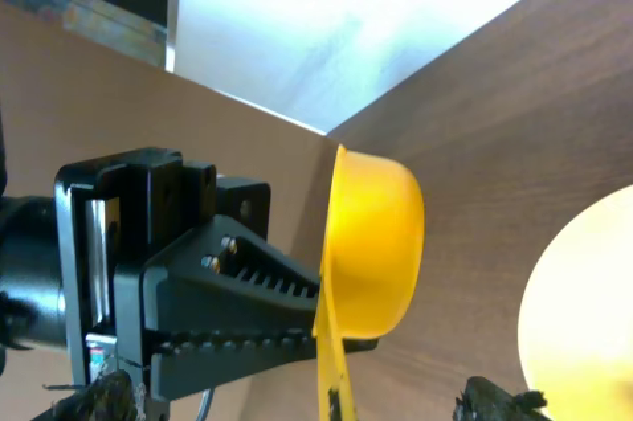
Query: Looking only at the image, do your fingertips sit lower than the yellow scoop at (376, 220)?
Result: Yes.
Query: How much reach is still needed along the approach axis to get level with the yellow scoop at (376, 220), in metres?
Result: Close to 0.042 m.
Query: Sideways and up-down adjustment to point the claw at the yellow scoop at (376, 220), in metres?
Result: About 0.021 m right and 0.025 m up.
